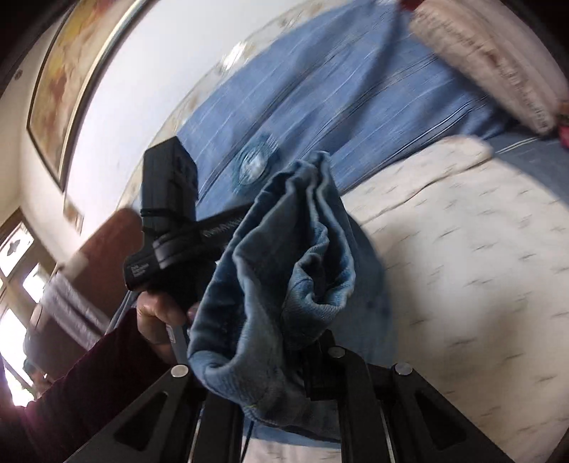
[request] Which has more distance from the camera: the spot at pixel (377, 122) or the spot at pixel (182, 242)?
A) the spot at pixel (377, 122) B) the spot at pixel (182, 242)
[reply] A
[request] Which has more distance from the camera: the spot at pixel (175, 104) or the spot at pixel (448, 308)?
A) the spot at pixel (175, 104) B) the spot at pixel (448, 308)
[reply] A
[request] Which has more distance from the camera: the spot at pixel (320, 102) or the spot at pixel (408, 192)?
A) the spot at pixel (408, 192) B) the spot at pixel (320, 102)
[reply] B
